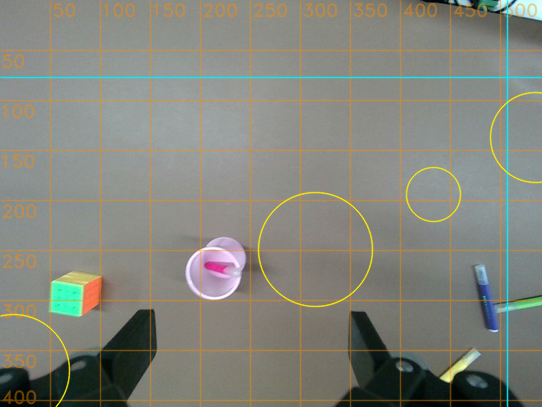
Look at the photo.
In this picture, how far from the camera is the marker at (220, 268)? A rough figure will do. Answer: 604mm from the camera.
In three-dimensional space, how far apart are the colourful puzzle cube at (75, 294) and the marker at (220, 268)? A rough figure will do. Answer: ~265mm
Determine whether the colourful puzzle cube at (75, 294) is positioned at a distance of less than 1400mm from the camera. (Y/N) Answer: Y
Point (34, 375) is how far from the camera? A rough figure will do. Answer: I'd estimate 674mm.
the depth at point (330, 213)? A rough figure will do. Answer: Maybe 615mm.
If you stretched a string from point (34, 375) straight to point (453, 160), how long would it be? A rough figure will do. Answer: roughly 932mm
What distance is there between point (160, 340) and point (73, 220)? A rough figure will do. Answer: 291mm or so.
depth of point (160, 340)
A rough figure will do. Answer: Estimated at 656mm.
